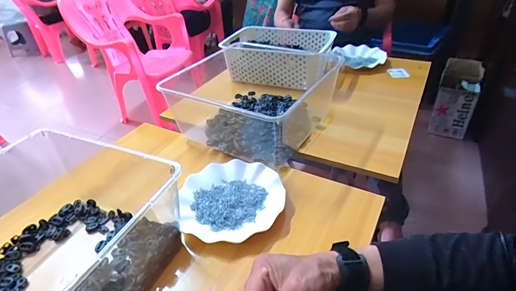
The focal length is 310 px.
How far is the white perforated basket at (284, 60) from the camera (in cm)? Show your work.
Opposite edges: (218, 45), (330, 52)
Physical size: about 34.0 cm
Apparent size = sqrt((330 - 218)^2 + (52 - 45)^2) = 112 px
Depth = focal length * physical size / apparent size = 310 * 34.0 / 112 = 94.1 cm
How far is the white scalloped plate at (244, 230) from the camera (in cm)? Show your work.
Opposite edges: (178, 201), (285, 201)
Physical size: about 18.6 cm
Apparent size = 285 - 178 = 107 px
Depth = focal length * physical size / apparent size = 310 * 18.6 / 107 = 53.9 cm
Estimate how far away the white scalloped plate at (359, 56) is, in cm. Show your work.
Opposite edges: (332, 51), (386, 53)
Physical size: about 18.2 cm
Apparent size = sqrt((386 - 332)^2 + (53 - 51)^2) = 54 px
Depth = focal length * physical size / apparent size = 310 * 18.2 / 54 = 104.5 cm
